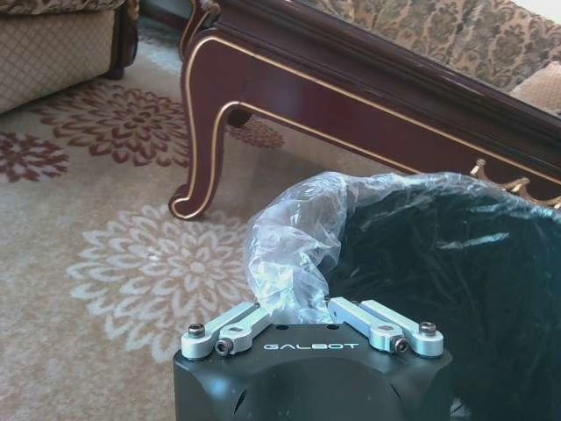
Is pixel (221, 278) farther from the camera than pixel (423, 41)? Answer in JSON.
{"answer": false}
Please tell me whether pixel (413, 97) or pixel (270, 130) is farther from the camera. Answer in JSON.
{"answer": "pixel (270, 130)"}
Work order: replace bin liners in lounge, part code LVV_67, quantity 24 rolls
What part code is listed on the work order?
LVV_67
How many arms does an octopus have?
Eight arms
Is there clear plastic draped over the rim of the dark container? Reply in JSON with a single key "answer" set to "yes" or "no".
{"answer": "yes"}
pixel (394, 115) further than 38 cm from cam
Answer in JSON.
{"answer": true}
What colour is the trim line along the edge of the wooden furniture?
The trim line is gold.
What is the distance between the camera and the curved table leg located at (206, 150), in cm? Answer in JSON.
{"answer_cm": 72.1}
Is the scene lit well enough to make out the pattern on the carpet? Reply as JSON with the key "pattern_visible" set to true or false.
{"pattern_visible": true}
